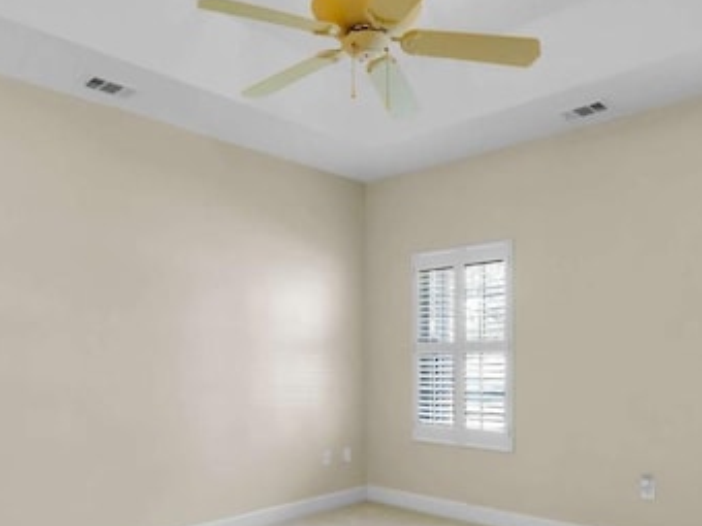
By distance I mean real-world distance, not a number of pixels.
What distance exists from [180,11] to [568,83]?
7.17 ft

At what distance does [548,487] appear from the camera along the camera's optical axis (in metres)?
4.42

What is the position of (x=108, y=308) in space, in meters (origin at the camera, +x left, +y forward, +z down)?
(1.49, 4.02, 0.29)

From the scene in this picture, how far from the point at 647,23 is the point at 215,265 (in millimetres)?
3007

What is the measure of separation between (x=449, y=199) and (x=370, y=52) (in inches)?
115

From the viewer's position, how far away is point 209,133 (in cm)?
463

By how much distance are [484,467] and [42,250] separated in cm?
335

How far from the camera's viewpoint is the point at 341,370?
18.0ft

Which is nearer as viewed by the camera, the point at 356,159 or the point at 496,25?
the point at 496,25

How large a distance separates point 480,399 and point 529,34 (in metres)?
2.55

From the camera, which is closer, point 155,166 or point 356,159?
point 155,166

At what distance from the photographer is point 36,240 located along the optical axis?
3.76m

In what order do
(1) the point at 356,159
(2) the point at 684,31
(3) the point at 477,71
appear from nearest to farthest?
(2) the point at 684,31 < (3) the point at 477,71 < (1) the point at 356,159

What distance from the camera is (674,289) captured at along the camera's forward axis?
13.1 ft

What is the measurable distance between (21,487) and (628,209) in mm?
4007

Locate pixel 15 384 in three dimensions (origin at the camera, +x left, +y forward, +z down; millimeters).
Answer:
(1852, 3577, 678)

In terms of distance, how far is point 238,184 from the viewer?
486cm

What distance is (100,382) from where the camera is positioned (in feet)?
12.9

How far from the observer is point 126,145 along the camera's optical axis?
4229 mm

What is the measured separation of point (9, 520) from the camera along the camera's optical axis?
11.3 feet

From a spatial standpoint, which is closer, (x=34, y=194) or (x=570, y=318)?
(x=34, y=194)

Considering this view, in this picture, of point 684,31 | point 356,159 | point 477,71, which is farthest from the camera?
point 356,159

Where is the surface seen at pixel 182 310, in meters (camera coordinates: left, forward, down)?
(1.13, 4.41, 0.33)
